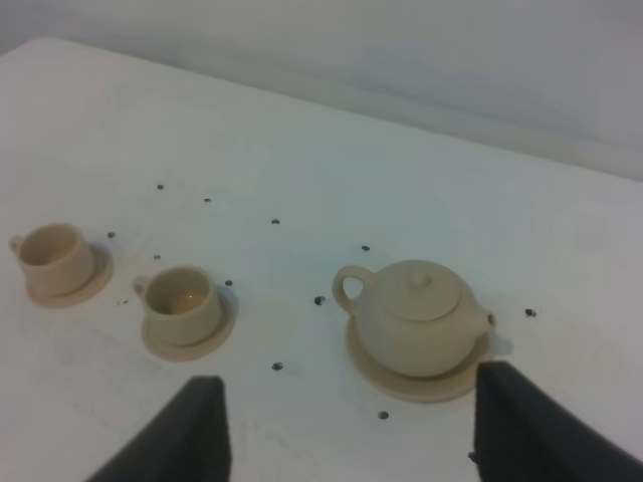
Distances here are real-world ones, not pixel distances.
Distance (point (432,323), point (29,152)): 52 centimeters
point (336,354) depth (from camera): 47 centimeters
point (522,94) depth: 64 centimeters
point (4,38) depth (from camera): 99 centimeters
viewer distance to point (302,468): 41 centimeters
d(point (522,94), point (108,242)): 44 centimeters
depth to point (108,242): 58 centimeters
